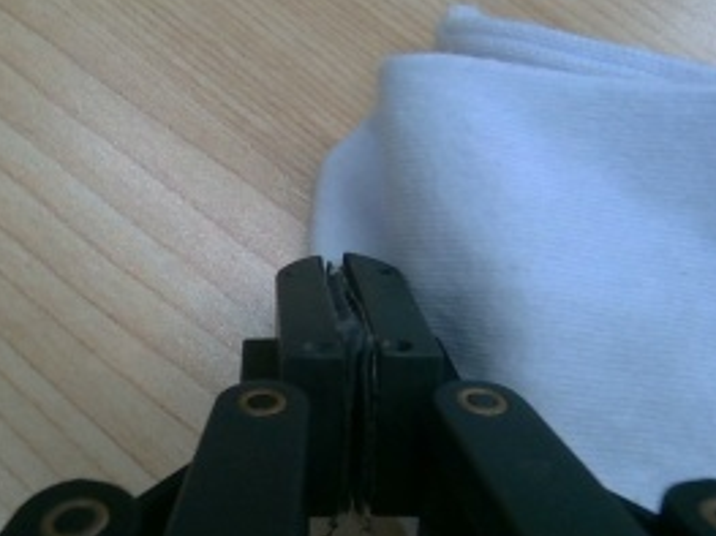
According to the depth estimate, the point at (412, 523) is 9.9 centimeters from the camera.
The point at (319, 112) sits 13.3 centimeters from the camera.
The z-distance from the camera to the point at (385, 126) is 11.0 centimeters.
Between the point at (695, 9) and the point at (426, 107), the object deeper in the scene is the point at (695, 9).
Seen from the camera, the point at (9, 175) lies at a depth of 12.0 centimeters.
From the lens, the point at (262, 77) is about 13.5 centimeters away.
